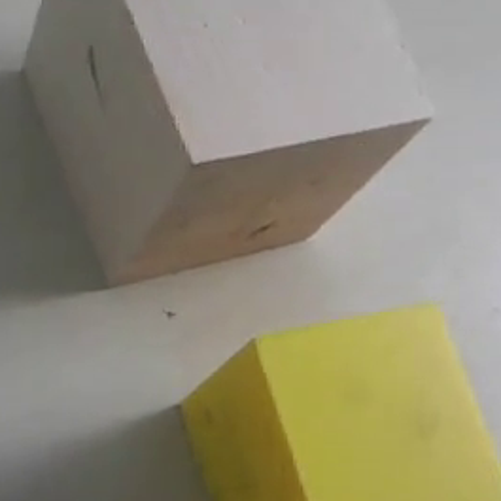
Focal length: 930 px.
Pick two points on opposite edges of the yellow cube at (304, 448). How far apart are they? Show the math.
True size ≈ 8.1 cm
Endpoints: (207, 482), (472, 391)
Apparent size = √((472 - 207)² + (482 - 391)²) = 280 px
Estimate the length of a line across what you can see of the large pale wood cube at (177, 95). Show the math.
True size ≈ 11.1 cm
Endpoints: (48, 128), (400, 39)
Apparent size = √((400 - 48)² + (128 - 39)²) = 363 px
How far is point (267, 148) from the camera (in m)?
0.233
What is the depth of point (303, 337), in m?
0.240
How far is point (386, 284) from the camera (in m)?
0.336
